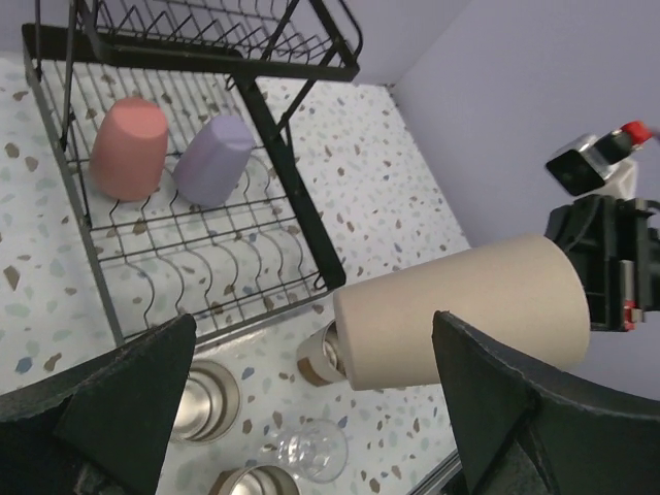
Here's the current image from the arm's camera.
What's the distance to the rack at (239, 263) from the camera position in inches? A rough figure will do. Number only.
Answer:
21
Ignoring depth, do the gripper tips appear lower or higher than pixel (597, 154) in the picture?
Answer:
Lower.
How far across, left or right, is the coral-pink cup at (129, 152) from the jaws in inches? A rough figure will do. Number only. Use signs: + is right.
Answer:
-8
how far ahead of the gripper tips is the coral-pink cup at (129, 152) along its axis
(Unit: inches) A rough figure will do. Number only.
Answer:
11
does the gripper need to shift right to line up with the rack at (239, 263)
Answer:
No.
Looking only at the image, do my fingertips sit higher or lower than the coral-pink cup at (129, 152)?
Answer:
Lower.
